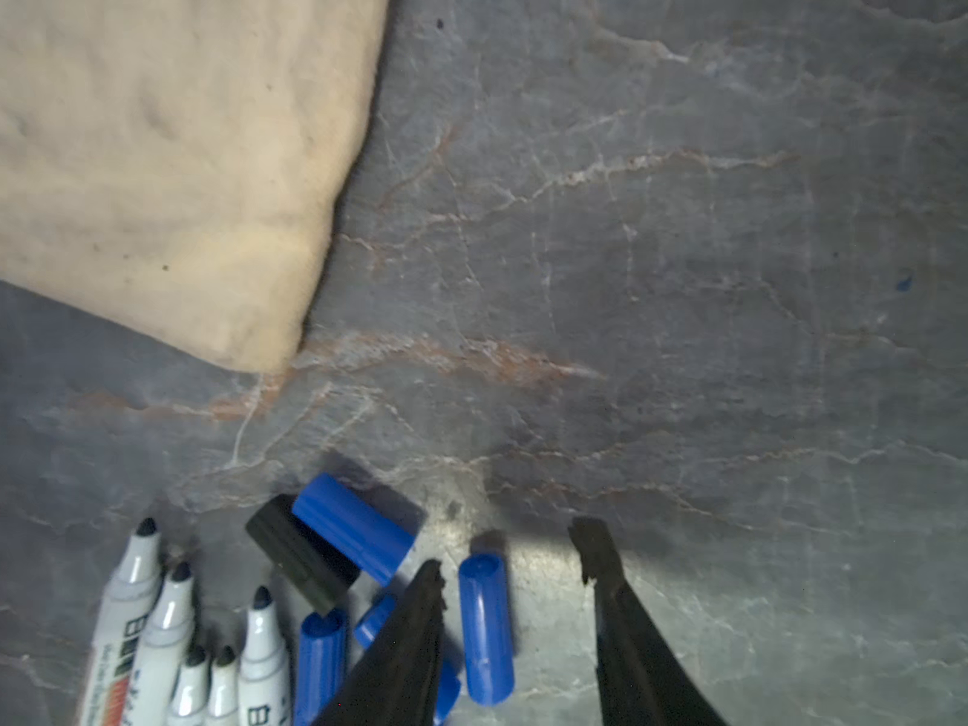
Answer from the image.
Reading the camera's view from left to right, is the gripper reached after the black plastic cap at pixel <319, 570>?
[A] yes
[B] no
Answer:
A
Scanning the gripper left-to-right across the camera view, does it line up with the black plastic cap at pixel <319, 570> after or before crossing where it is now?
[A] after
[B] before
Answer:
B
